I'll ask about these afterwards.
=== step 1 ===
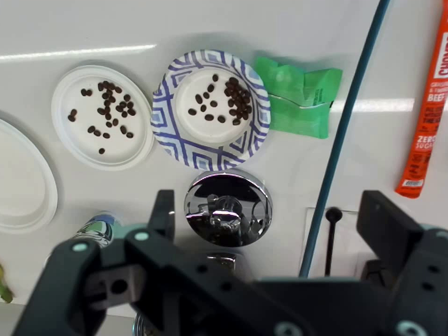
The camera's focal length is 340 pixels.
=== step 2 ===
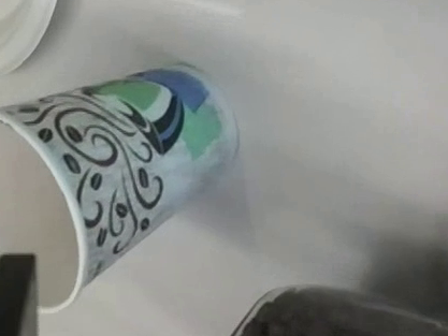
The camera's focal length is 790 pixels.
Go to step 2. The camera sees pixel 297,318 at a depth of 11.0 inches.
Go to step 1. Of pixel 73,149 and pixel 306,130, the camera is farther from pixel 73,149.
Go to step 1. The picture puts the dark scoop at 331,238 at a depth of 19.6 inches.
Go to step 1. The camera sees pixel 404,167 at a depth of 17.4 inches.
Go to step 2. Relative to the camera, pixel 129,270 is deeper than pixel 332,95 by 4.7 inches.
